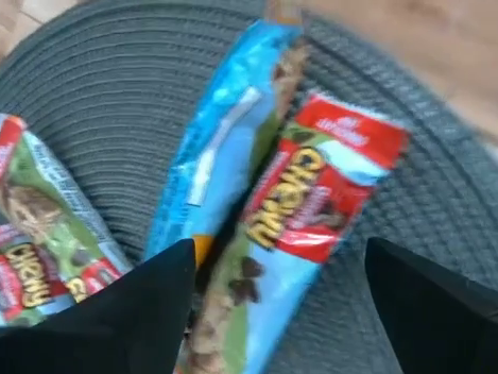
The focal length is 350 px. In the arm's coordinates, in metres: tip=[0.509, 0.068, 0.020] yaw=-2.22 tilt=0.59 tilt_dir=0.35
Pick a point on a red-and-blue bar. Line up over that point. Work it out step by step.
Red-and-blue bar: pixel (296, 230)
Going straight down, the gripper lands at: (281, 250)
Gap right in the picture ~ 0.006 m
Gap up in the picture ~ 0.008 m
Picture right, in the arm's axes = (cos(yaw), sin(yaw)) = (cos(-2.22), sin(-2.22)) = (-0.605, -0.797)
Picture up, in the arm's axes = (-sin(yaw), cos(yaw)) = (0.797, -0.605)
Move = gap right * picture right + gap up * picture up = 0.006 * (-0.605, -0.797) + 0.008 * (0.797, -0.605) = (0.003, -0.010) m
Target = tip + move = (0.509, 0.068) + (0.003, -0.010) = (0.512, 0.058) m
Length of the move = sqrt(0.003**2 + (-0.010)**2) = 0.010 m
Already lined up (within 0.02 m)? 0.010 < 0.02, so yes
